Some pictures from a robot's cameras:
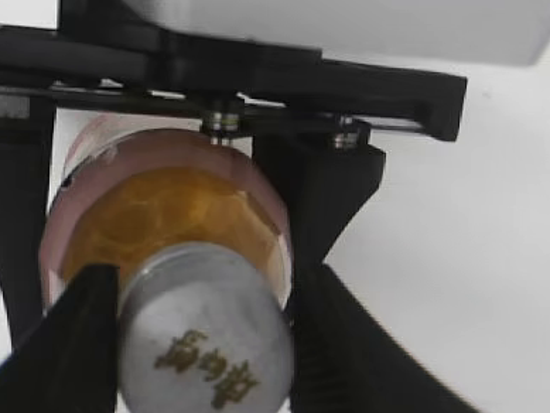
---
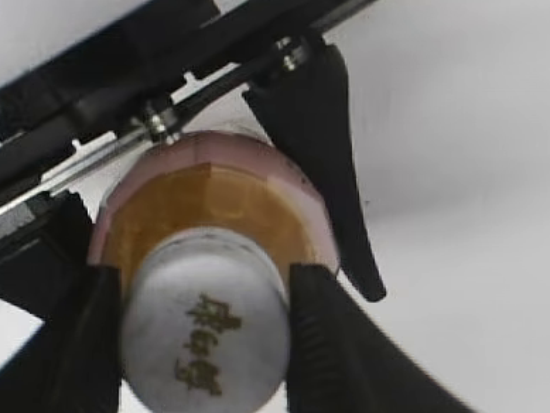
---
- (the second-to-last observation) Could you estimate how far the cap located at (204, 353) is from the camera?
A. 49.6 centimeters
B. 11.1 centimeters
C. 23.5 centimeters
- B
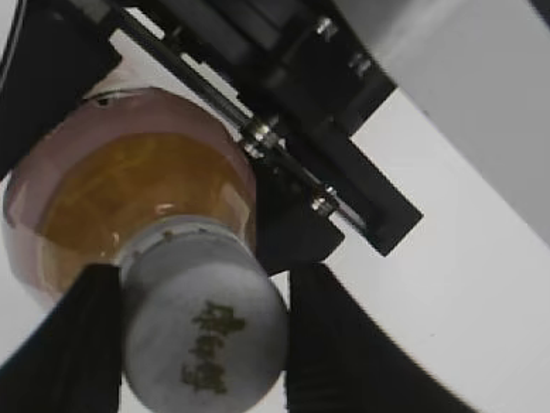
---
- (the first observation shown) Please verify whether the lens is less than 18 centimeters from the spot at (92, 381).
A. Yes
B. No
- A
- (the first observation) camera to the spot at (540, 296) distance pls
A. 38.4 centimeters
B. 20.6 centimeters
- A
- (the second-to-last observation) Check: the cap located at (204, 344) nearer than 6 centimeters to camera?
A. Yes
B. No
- B
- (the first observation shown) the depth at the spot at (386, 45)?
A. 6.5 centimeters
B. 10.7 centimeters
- B
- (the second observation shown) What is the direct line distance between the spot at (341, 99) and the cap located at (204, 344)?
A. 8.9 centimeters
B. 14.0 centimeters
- A
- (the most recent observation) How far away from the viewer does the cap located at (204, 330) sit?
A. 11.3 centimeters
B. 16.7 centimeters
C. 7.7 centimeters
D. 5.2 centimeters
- A
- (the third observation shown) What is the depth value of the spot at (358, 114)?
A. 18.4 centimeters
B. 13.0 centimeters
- A
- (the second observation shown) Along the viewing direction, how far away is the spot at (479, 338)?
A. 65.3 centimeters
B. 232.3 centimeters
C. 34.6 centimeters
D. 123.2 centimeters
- C
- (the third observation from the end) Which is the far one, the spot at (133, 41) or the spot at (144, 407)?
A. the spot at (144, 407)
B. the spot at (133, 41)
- B
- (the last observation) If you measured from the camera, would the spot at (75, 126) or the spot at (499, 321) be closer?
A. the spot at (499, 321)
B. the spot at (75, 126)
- B
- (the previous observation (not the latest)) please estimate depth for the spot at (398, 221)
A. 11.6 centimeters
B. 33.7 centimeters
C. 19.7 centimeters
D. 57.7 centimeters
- B
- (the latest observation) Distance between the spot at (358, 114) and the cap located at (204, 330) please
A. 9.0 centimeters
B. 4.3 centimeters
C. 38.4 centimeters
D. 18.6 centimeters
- A
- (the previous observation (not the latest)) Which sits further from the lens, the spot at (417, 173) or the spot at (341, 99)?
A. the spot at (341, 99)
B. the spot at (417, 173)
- B
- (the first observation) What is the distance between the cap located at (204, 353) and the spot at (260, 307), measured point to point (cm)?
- 1.2 centimeters
